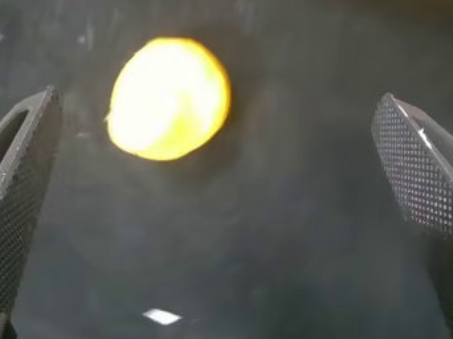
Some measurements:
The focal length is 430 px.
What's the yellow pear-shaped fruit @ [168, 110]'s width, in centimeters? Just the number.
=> 6.3
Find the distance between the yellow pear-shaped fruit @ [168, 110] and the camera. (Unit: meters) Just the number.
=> 0.227
